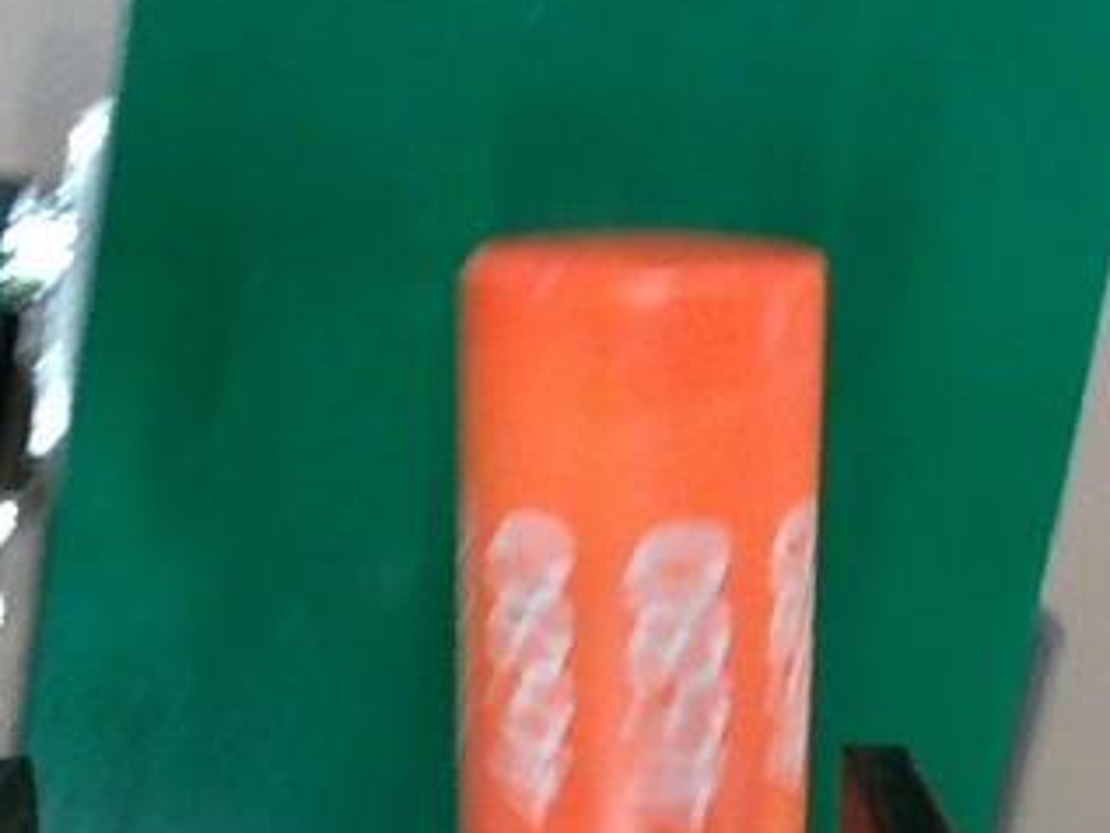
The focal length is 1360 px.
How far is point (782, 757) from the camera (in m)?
0.167
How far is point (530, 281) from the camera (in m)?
0.159
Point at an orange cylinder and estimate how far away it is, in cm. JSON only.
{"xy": [642, 369], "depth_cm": 15.3}
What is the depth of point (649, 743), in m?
0.159
